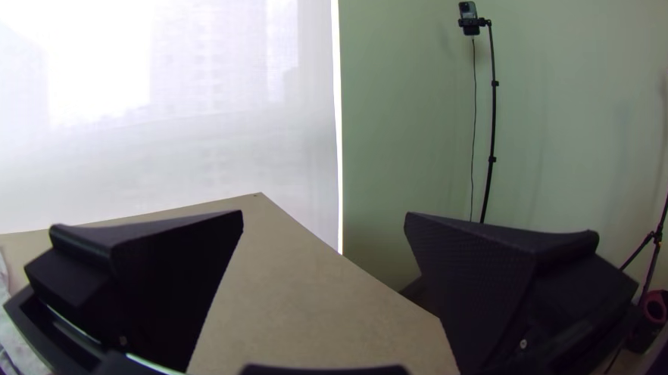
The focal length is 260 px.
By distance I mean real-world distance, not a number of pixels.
Measured point to point, pixel [169, 159] and pixel [291, 237] are 33.2 cm apart.
Measured point to point, pixel [245, 286] and pixel [187, 177] are 35.0 cm apart.
Measured point to point, pixel [348, 157] and pixel [266, 322] are 60.2 cm apart.
Of pixel [282, 38] and pixel [169, 159], the shallower in depth is pixel [169, 159].
In this image, the depth of pixel [187, 177] is roughly 51.7 cm.
When pixel [245, 286] and pixel [266, 322] are compared by distance to the camera, the closer is pixel [266, 322].
Looking through the camera, pixel [291, 237] is about 39.9 cm away.
